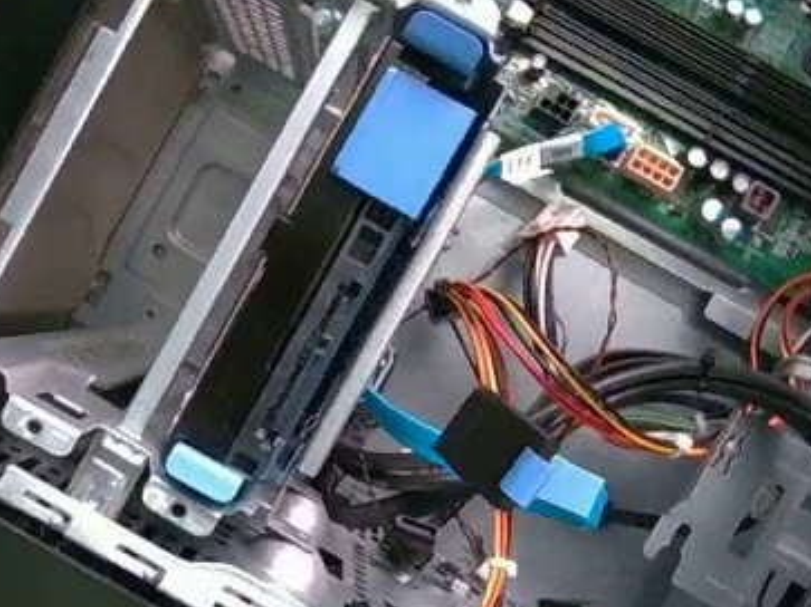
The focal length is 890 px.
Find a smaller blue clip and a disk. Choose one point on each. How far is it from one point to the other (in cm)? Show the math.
Smaller blue clip: pixel (206, 471), depth ≈ 18.6 cm
Disk: pixel (322, 306), depth ≈ 19.3 cm
Offset across the image ≈ 4.2 cm
Depth offset = 19.3 - 18.6 = 0.7 cm
Total distance = √(offset across the image² + depth offset²) = √(4.2² + 0.7²) = 4.3 cm
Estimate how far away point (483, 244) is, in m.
0.334
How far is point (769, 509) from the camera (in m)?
0.284
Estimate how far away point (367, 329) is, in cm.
20.0
